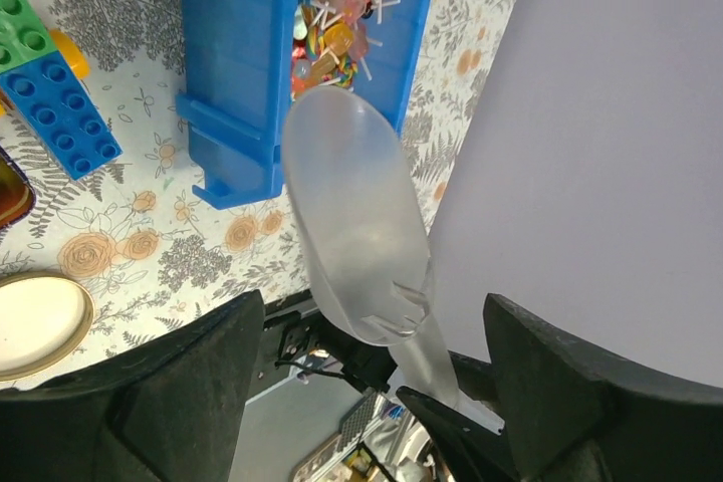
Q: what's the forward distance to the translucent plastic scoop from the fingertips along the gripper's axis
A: 0.032 meters.
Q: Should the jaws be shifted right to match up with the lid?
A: No.
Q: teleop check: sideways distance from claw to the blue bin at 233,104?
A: 0.096 meters to the left.
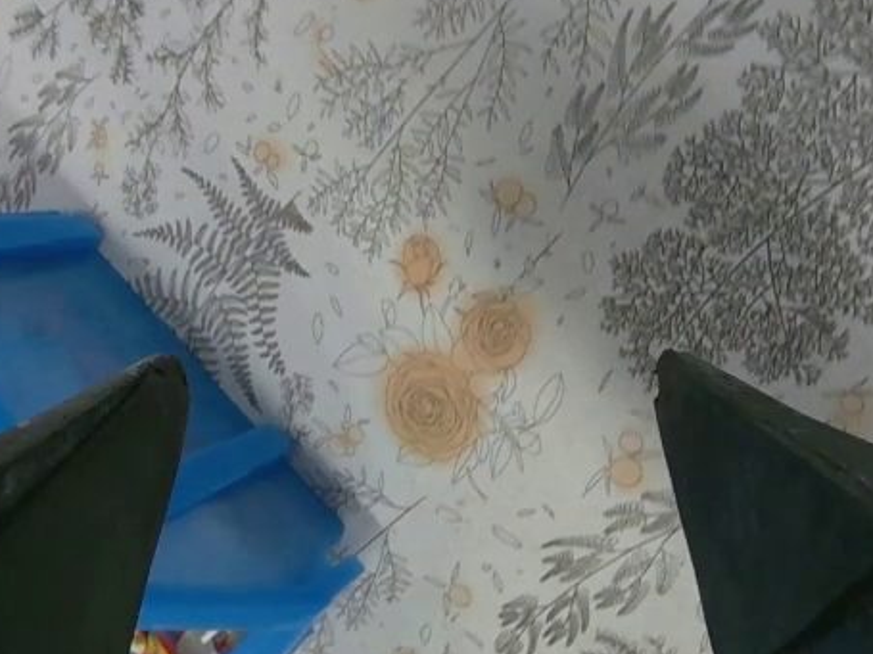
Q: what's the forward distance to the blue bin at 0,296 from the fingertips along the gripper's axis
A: 0.120 meters.
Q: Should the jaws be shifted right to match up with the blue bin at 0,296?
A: No.
